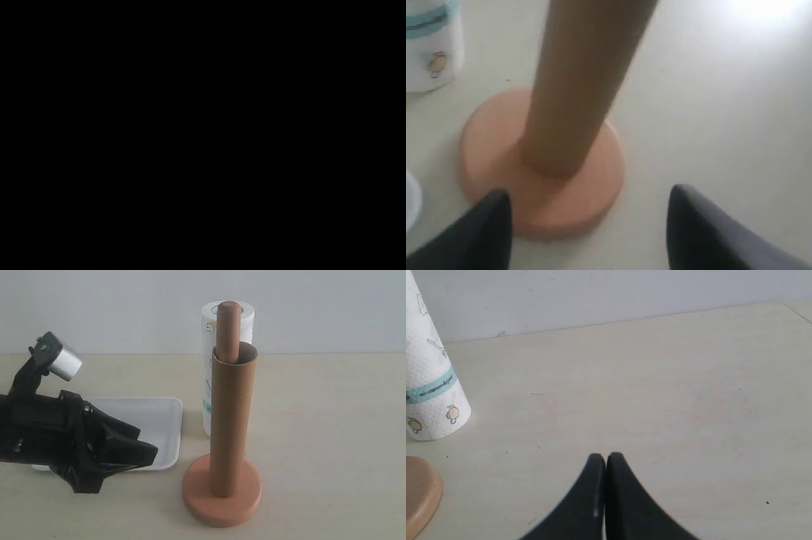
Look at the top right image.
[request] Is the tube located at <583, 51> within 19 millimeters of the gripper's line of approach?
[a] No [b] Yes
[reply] [a]
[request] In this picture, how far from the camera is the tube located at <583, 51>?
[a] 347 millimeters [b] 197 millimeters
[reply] [b]
